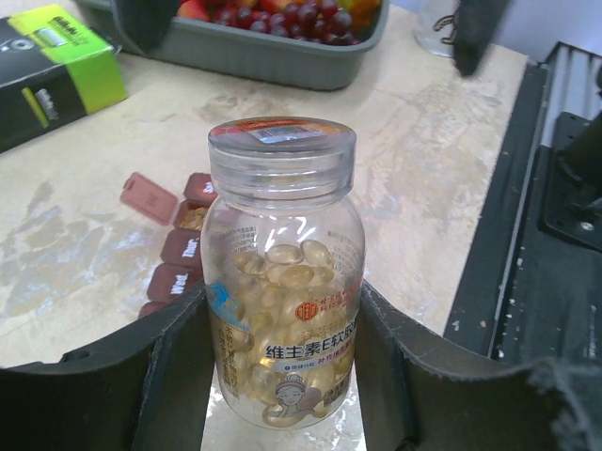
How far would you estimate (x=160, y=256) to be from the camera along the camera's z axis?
0.829 feet

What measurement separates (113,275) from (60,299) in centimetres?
3.6

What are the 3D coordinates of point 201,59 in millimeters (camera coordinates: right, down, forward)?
(-114, -183, 395)

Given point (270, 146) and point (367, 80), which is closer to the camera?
point (270, 146)

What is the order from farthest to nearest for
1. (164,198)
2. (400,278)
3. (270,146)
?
(400,278) > (164,198) > (270,146)

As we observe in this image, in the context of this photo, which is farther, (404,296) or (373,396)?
(404,296)

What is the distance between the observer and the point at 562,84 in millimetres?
493

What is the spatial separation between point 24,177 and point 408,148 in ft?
1.157

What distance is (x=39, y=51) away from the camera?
0.315 m

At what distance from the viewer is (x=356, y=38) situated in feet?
1.421

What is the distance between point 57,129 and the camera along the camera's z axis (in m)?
0.337

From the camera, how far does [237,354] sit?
0.109 metres

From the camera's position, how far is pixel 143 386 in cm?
7.7

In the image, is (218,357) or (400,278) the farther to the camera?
(400,278)

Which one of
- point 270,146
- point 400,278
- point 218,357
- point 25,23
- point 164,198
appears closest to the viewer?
point 270,146

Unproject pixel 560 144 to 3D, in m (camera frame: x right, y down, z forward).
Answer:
(0.280, -0.093, 0.401)

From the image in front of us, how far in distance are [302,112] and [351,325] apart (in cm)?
31.9

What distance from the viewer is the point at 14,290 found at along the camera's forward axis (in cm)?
24.9

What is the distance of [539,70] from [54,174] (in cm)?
61.8

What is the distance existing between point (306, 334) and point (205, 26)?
34.8cm

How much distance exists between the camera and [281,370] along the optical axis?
107 millimetres

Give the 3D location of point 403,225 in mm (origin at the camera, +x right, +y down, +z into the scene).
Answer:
(86, -2, 324)

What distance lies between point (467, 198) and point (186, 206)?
257 mm
